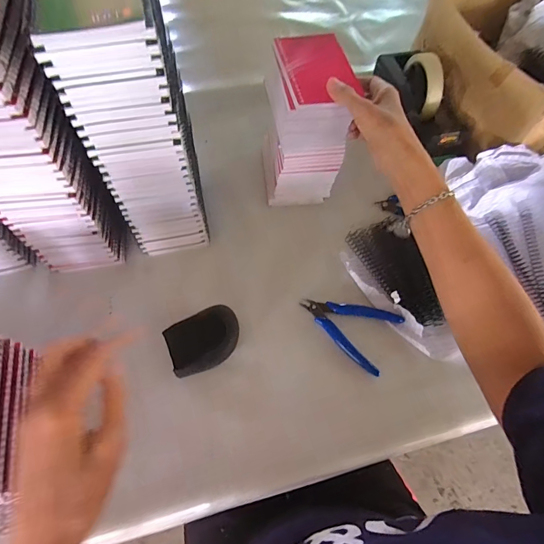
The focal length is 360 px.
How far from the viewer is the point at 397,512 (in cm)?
48.5

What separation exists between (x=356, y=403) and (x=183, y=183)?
31.5cm

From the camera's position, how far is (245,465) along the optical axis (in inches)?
14.98

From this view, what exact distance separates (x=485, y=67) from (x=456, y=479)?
1068mm

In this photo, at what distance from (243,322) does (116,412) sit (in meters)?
0.208

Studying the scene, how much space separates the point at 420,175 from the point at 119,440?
13.52 inches

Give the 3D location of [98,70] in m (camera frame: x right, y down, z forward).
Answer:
(-0.139, -0.161, 0.291)

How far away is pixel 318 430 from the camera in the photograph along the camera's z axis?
0.400 m

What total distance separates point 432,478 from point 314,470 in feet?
2.935

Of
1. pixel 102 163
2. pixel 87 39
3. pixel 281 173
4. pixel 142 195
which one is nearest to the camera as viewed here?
pixel 87 39

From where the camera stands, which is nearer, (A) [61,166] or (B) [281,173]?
(A) [61,166]

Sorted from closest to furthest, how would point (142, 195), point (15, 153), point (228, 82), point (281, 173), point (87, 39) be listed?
point (87, 39), point (15, 153), point (142, 195), point (281, 173), point (228, 82)

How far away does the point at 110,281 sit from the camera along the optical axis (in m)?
0.479

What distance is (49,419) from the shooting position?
234 mm

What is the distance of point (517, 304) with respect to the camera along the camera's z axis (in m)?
0.323

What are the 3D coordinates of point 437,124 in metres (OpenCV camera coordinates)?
(0.234, -0.209, 0.515)

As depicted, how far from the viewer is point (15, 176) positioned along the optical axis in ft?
1.114

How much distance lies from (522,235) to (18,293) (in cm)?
67.2

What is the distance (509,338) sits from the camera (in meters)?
0.321

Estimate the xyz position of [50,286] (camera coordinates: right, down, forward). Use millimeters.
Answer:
(-283, 19, 466)

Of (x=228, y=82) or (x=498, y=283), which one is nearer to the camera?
(x=498, y=283)

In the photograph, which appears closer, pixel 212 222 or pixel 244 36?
pixel 212 222

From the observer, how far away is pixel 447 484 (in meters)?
1.049
